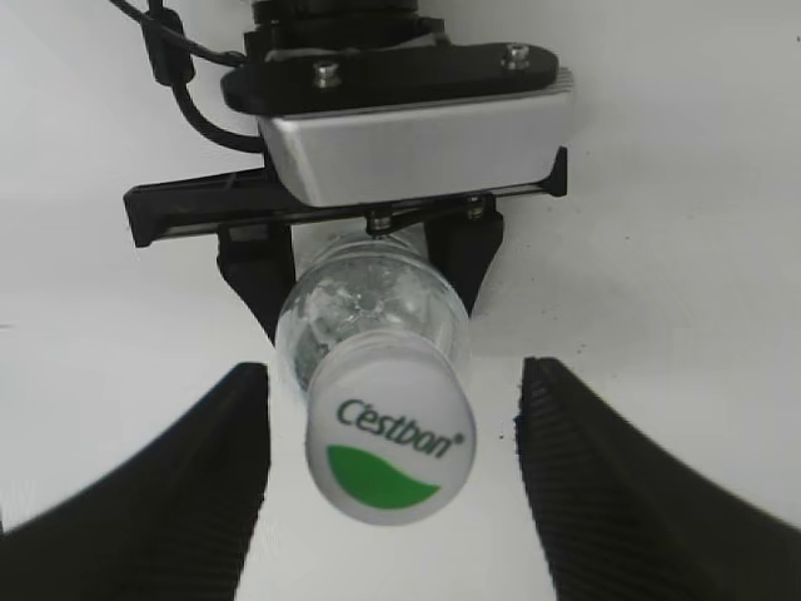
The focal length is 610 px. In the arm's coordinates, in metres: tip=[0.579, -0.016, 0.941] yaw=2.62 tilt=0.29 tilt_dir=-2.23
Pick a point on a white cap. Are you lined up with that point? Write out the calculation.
White cap: pixel (389, 448)
Going straight down, the gripper lands at: (397, 406)
Error right in the image: about -0.002 m
Error up in the image: about -0.002 m
Image right, in the arm's axes = (cos(yaw), sin(yaw)) = (cos(2.62), sin(2.62)) = (-0.867, 0.498)
Image up, in the arm's axes = (-sin(yaw), cos(yaw)) = (-0.498, -0.867)
Move = error right * image right + error up * image up = -0.002 * (-0.867, 0.498) + (-0.002) * (-0.498, -0.867) = (0.003, 0.001) m
Goal = tip + move = (0.579, -0.016) + (0.003, 0.001) = (0.582, -0.015) m
Distance to move = sqrt(0.003^2 + 0.001^2) = 0.003 m
Lined up (within 0.02 m)? 0.003 < 0.02, so yes
